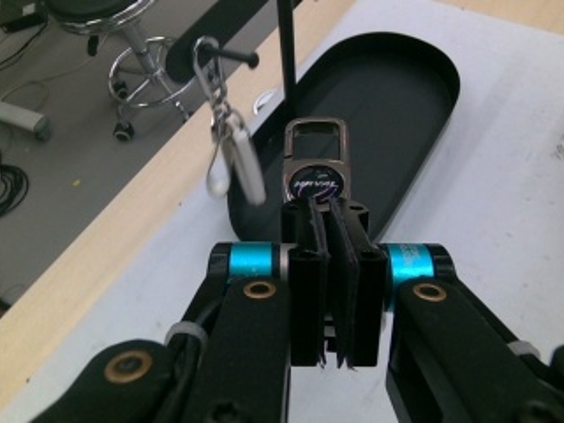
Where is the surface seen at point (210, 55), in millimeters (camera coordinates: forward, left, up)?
(217, 41, 88)

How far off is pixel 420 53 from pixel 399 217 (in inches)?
7.92

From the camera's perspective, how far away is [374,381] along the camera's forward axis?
0.947ft

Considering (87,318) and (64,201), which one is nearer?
(87,318)

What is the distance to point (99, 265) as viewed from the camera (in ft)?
1.27

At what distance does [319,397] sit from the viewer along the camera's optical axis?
0.29 meters

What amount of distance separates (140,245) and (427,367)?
372mm

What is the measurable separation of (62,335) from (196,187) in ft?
0.61

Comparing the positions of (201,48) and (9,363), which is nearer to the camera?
(201,48)

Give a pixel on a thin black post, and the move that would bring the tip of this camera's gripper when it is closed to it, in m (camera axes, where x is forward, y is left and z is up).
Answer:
[289,53], offset (0.211, 0.004, 0.142)

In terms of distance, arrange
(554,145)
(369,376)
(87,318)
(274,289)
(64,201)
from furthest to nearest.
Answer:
(64,201), (554,145), (87,318), (369,376), (274,289)

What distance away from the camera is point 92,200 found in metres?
1.22

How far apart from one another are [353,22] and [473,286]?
0.36m

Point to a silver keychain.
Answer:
(231, 148)

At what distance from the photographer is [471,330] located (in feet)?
0.20

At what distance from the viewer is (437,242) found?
0.34 m

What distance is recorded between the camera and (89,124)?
1375 mm

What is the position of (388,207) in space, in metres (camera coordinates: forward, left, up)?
(0.355, -0.099, 0.004)

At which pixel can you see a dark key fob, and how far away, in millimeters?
(316, 177), 162 millimeters

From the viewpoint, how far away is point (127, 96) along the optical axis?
1.35 m
